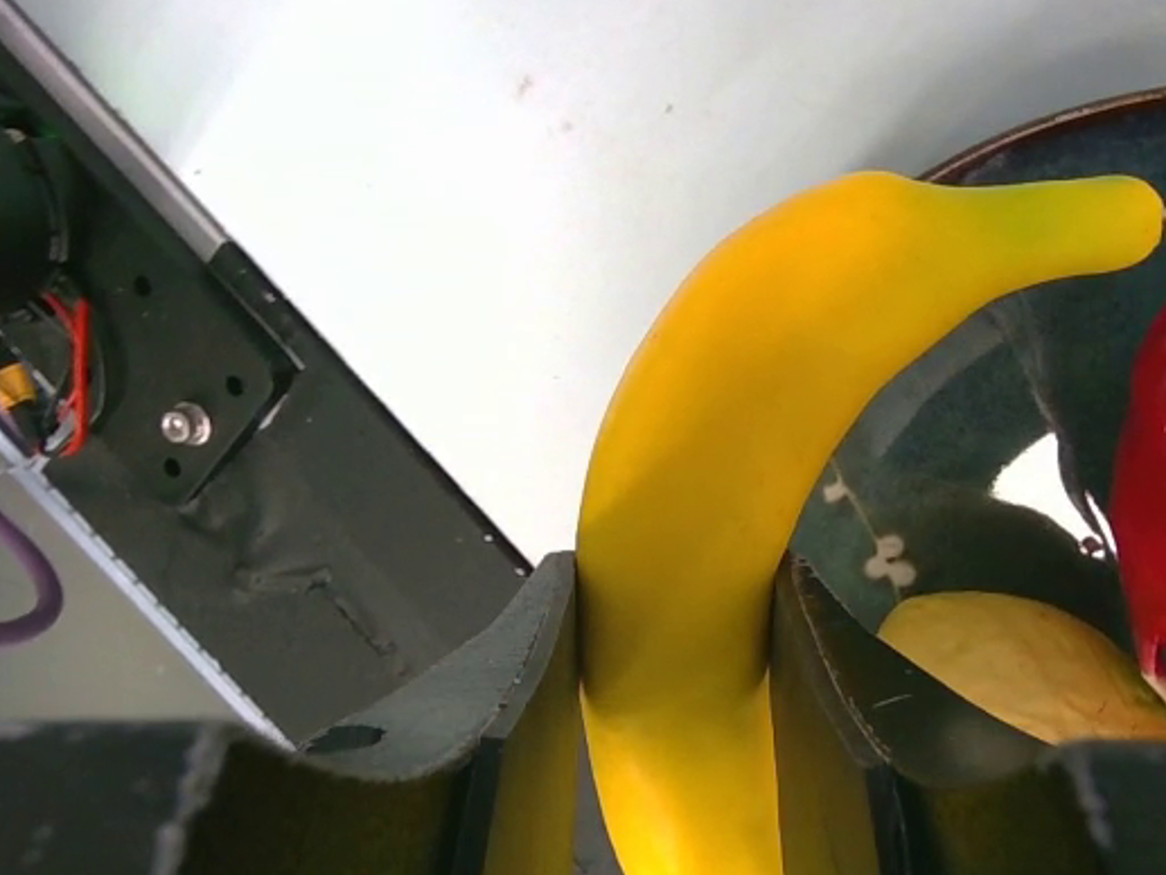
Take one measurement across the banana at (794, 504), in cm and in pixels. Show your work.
Actual size ≈ 12.2 cm
Endpoints: (620, 863), (949, 187)
Size in pixels = √((949 − 620)² + (863 − 187)²) = 752 px
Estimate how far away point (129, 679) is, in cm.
32.8
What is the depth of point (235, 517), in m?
0.288
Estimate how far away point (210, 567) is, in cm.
29.5
